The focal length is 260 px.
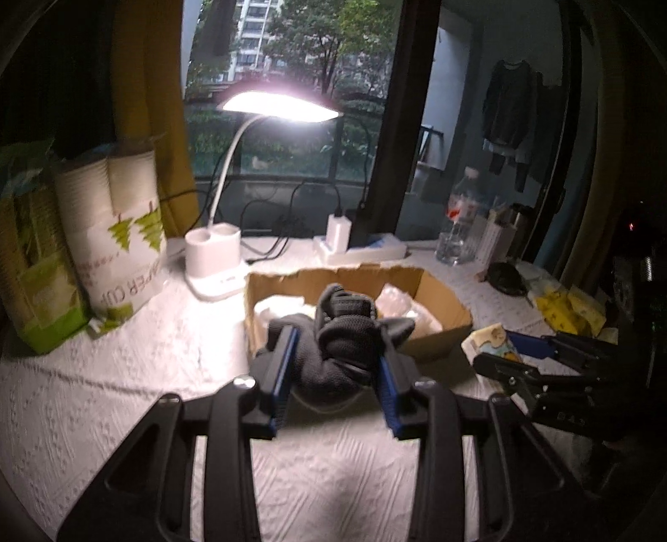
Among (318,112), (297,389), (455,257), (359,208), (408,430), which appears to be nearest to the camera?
(408,430)

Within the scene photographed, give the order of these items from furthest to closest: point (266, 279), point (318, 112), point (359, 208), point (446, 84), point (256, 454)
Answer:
point (446, 84)
point (359, 208)
point (266, 279)
point (318, 112)
point (256, 454)

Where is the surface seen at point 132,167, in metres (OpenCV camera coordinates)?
(-0.234, -0.121, 0.214)

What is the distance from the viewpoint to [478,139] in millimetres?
1734

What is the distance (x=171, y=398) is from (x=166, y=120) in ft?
1.41

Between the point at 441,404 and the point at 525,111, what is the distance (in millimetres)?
1772

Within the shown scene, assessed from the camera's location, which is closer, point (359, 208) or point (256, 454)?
point (256, 454)

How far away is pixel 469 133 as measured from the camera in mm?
1837

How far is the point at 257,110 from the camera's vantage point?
0.20 meters

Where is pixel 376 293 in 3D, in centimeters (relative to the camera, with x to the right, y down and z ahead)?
(6.3, 3.3, 37.1)

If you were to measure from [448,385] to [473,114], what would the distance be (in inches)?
90.63

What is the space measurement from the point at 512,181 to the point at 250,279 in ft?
6.25

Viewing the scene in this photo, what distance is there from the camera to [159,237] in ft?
0.95

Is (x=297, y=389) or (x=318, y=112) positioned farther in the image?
(x=318, y=112)

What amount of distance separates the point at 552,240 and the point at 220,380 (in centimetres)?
139.6

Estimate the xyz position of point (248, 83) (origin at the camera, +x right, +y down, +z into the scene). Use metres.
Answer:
(-0.065, -0.144, 0.151)

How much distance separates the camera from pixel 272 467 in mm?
172

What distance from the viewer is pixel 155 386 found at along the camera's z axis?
0.20 metres

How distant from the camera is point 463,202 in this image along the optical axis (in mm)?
472

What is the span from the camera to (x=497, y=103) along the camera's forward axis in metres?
1.18

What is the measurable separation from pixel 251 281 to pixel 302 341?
8.01 inches

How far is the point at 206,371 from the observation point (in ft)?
0.79

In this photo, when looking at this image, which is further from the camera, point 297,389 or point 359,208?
point 359,208
